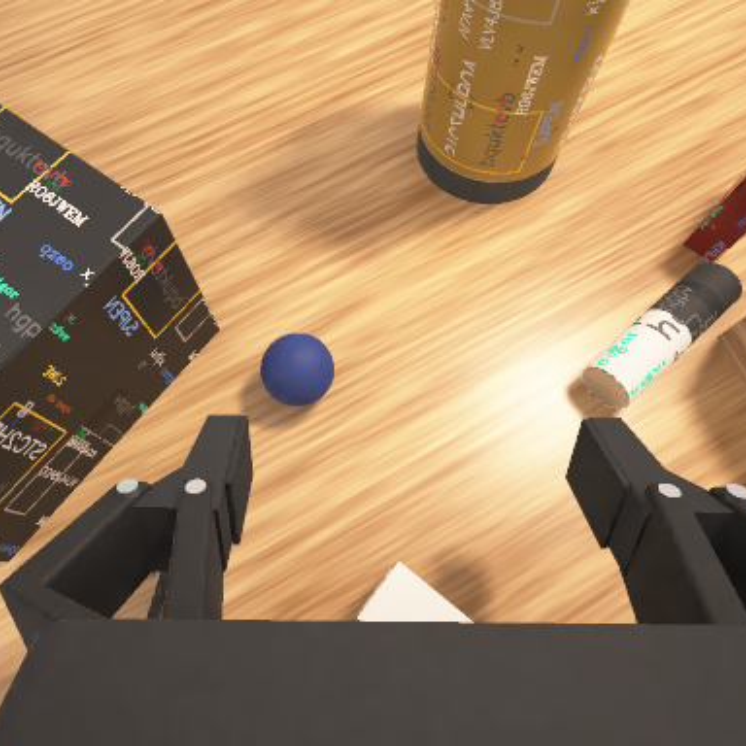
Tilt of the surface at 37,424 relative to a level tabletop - 90 deg
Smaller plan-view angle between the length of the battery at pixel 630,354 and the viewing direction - 43 deg
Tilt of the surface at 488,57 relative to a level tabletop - 90 deg
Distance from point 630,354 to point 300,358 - 12.4 centimetres
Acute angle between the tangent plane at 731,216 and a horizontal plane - 90 deg
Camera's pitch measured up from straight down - 22 deg
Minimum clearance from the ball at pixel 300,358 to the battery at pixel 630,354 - 9.7 centimetres
